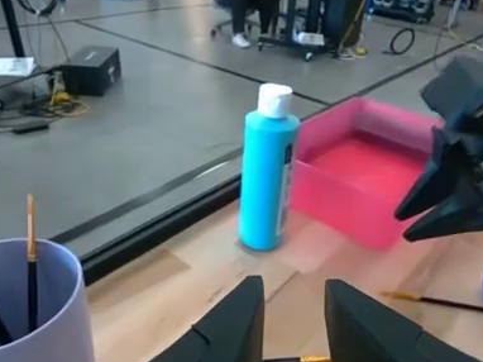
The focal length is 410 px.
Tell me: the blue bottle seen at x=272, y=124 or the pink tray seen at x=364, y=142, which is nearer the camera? blue bottle
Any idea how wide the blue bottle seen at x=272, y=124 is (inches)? 1.7
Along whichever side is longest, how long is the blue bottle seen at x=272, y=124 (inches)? 6.5
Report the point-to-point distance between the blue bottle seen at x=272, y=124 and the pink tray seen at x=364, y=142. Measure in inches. 13.3
